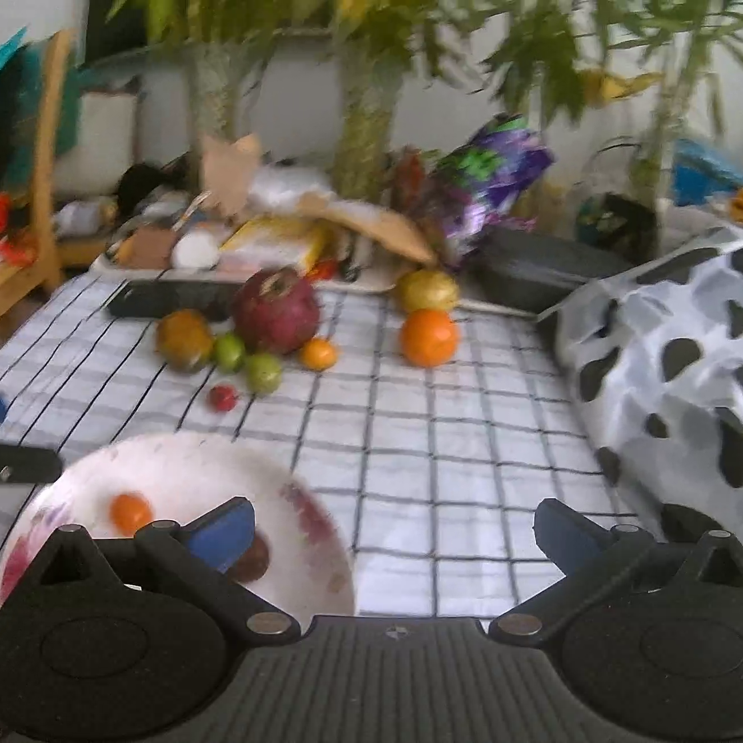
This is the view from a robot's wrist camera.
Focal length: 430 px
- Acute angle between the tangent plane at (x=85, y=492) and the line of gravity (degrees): 43
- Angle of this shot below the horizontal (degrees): 38
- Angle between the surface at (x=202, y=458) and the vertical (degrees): 44
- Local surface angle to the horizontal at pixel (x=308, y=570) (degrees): 33
